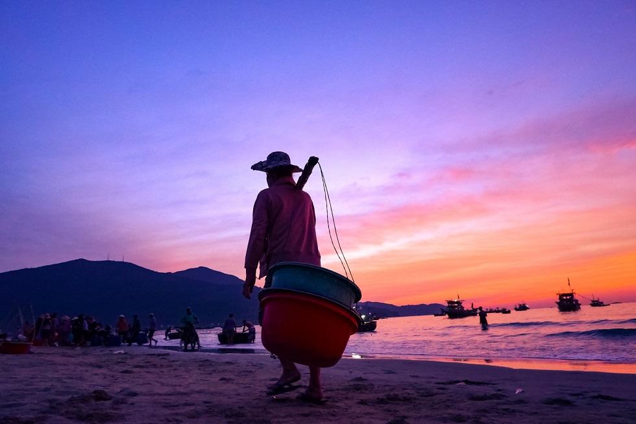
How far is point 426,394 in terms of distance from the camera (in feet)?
15.3

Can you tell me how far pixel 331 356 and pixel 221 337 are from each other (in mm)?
25023

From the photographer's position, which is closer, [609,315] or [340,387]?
[340,387]

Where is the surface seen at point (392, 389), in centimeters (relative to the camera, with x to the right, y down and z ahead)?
(90, 214, 505)

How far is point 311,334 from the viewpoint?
10.7ft

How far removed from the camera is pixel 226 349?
19.9 m

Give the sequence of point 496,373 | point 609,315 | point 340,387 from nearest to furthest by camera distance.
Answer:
1. point 340,387
2. point 496,373
3. point 609,315

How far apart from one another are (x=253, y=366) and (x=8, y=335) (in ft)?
59.4

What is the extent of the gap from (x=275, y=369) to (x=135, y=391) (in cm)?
378

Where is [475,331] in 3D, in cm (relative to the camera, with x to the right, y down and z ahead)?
(1398, 1061, 3725)

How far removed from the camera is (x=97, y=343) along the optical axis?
20391 millimetres

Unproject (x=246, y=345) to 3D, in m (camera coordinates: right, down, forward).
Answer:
(-4.17, 7.84, 24.58)

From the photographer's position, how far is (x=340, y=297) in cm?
335

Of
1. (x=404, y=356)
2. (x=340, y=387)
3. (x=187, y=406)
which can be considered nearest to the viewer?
(x=187, y=406)

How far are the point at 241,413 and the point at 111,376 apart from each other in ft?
11.5

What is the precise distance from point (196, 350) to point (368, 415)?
15996 mm

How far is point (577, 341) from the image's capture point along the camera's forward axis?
20.8m

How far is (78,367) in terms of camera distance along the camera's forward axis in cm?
734

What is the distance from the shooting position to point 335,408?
3689 mm

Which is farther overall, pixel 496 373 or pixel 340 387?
pixel 496 373

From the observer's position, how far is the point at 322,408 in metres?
3.68

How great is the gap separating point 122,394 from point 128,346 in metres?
19.7

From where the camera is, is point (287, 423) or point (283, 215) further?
point (283, 215)
